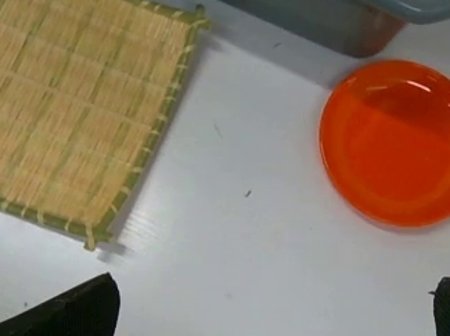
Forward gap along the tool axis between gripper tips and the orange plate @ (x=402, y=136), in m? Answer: Approximately 0.289 m.
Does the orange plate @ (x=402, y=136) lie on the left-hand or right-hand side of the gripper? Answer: For the orange plate @ (x=402, y=136), it's right.
